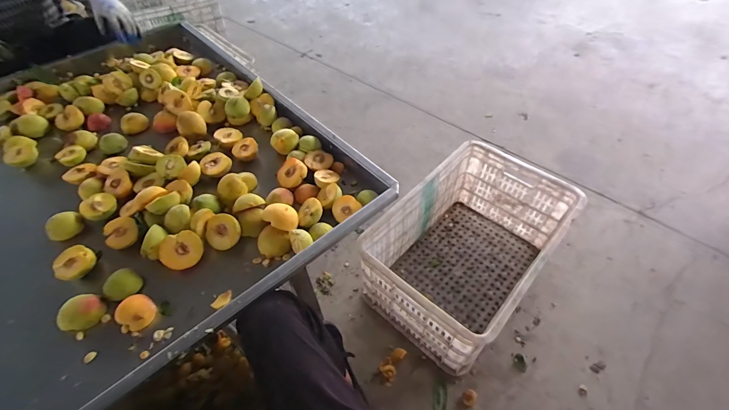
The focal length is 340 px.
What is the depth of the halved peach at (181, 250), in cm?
62.4
